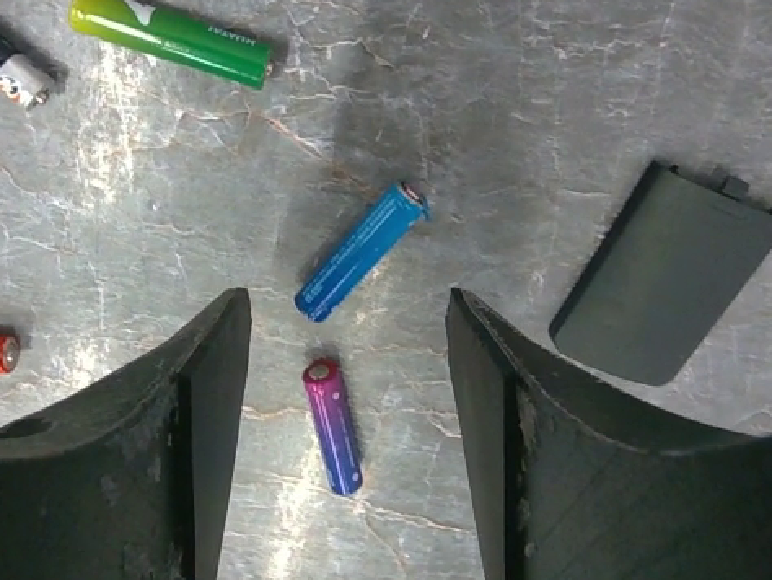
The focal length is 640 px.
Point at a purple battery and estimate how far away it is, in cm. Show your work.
Pixel: (331, 427)
Opposite edges: (315, 431), (353, 421)
Span in the image = sqrt((353 - 315)**2 + (431 - 421)**2) = 39 px
Physical span ~ 1.1 cm
Depth = focal length * physical span / span in the image = 640 * 1.1 / 39 = 18.1 cm
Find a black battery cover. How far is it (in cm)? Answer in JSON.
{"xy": [666, 274], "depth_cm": 16.0}
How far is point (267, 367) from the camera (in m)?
0.182
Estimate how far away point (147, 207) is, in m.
0.162
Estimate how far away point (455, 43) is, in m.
0.143
